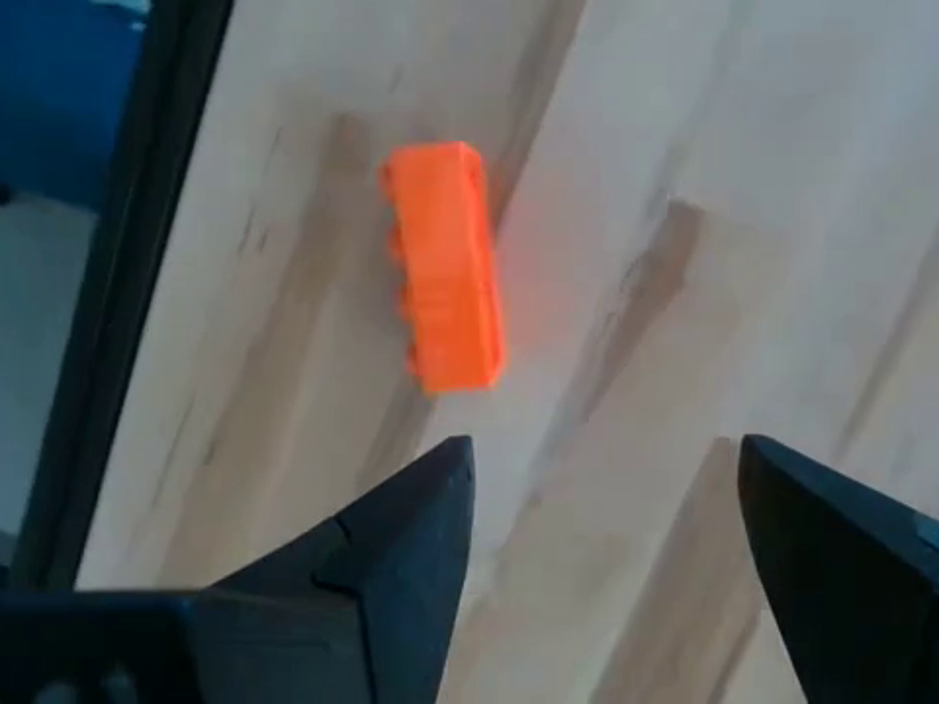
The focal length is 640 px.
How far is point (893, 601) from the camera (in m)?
0.07
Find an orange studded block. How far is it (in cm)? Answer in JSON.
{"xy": [431, 173], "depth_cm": 16.0}
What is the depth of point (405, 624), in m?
0.07
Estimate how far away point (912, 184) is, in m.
0.19
